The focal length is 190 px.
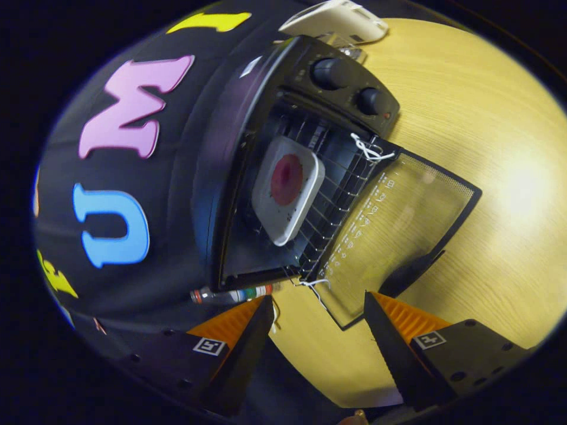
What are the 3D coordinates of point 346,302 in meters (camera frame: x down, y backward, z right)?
(0.161, -0.251, 0.092)

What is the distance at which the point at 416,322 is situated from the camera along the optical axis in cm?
7.2

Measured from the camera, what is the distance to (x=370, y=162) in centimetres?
20.3

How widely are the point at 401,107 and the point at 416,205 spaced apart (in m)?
0.170

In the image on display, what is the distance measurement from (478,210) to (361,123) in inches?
7.17

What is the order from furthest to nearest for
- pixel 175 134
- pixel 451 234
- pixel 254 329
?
pixel 175 134 → pixel 451 234 → pixel 254 329

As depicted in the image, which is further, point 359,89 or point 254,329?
point 359,89

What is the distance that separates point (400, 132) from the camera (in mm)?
199

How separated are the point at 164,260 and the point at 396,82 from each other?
85.8 cm

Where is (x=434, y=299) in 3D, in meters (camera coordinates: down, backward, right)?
(0.128, -0.155, 0.183)

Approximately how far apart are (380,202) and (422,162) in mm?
83

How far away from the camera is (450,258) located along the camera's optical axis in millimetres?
151

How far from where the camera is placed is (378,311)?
99 mm

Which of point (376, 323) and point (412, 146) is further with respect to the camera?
point (412, 146)

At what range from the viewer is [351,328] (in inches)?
9.63

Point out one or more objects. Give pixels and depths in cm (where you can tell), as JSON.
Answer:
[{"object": "small bottle", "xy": [230, 293]}, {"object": "wire rack", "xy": [336, 195]}, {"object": "door handle", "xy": [413, 268], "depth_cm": 17.5}, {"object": "white square plate", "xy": [286, 189]}, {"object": "black toaster oven", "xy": [241, 135]}]

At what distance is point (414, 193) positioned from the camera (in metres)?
0.190

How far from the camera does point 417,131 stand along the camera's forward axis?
0.591 feet
